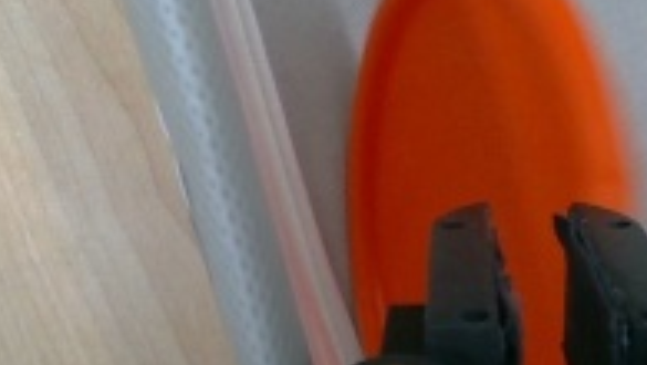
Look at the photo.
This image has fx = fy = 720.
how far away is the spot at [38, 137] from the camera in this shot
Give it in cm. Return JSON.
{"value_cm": 25.9}

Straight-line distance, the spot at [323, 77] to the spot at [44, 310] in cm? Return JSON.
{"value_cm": 12.2}

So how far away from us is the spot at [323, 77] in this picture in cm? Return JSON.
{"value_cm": 26.0}

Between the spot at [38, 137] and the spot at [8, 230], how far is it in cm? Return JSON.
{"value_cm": 3.2}

